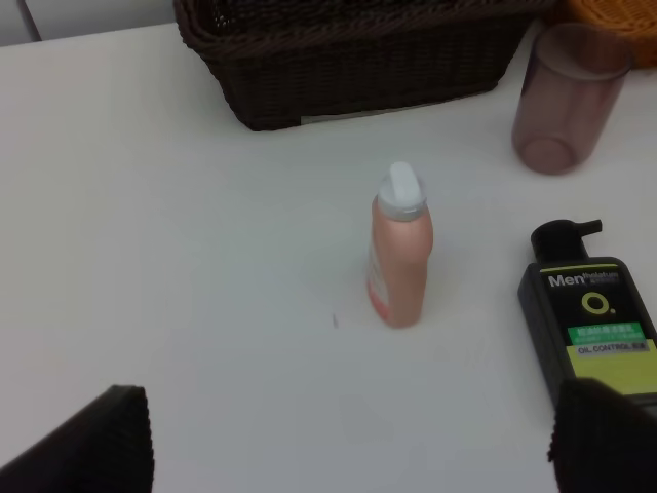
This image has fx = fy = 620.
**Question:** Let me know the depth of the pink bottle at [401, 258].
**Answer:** 357 mm

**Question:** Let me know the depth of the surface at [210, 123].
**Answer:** 544 mm

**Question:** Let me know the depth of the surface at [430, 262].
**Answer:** 451 mm

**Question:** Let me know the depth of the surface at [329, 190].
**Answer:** 495 mm

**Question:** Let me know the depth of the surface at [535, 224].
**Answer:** 470 mm

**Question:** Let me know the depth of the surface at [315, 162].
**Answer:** 513 mm

